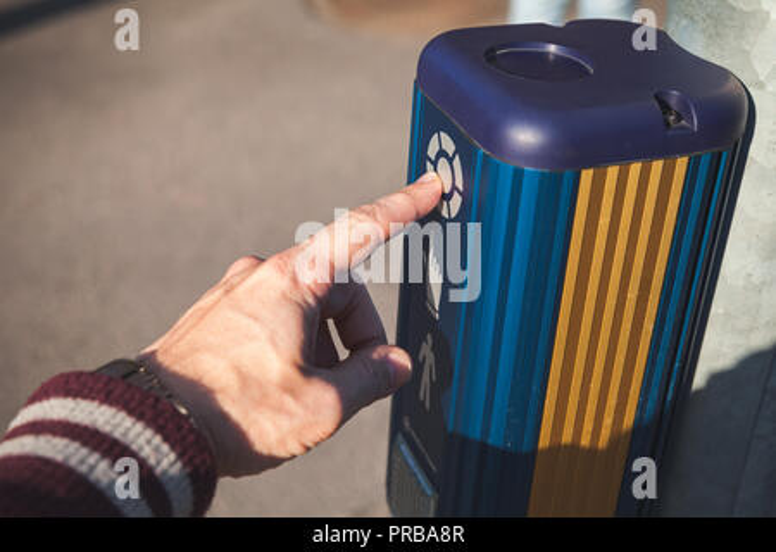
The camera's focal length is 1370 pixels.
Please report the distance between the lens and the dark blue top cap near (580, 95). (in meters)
0.618 m
